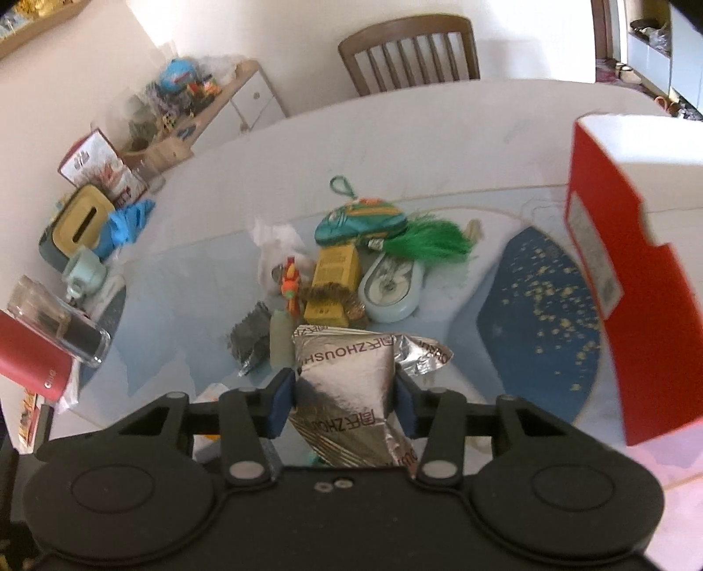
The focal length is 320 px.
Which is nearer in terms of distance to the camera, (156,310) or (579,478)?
(579,478)

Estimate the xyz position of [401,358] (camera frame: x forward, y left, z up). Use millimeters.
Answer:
(150, -27, -27)

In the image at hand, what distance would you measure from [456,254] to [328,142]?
0.296 m

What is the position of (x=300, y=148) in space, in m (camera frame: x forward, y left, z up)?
(0.473, 0.068, 0.239)

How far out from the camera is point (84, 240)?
1.831 feet

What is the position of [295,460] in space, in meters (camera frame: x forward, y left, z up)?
(0.226, 0.037, -0.121)

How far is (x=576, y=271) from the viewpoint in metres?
0.221

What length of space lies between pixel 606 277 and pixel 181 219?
58.2 cm

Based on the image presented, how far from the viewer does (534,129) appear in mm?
323

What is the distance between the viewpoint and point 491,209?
28.4 centimetres

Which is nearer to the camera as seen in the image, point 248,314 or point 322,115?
point 248,314

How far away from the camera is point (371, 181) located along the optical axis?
1.202 feet

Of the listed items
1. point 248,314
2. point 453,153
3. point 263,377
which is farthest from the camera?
point 453,153

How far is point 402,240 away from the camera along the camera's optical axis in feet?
0.888

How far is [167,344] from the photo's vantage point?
35.0 centimetres

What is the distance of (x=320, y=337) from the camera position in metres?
0.148

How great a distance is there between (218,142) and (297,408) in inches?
34.41

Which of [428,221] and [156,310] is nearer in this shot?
[428,221]

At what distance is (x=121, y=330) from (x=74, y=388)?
143mm

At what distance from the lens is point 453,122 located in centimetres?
37.8

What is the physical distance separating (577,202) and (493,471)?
0.798 ft

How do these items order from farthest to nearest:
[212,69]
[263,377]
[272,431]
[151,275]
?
[212,69]
[151,275]
[263,377]
[272,431]

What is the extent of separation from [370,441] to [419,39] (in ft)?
3.843
